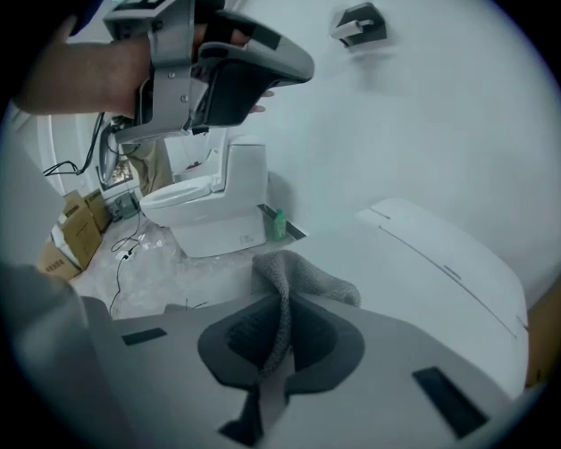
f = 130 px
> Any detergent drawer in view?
No.
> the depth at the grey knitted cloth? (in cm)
As far as I can tell, the grey knitted cloth is 11.0 centimetres from the camera.
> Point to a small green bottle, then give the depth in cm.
(280, 224), 91.1 centimetres
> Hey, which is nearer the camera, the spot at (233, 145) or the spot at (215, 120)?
Of the spot at (233, 145) and the spot at (215, 120), the one in front from the camera's view is the spot at (215, 120).
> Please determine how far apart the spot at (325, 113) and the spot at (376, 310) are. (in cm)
Measured in 3D, the distance from the spot at (325, 113) to the spot at (376, 310) is 67.6 centimetres.
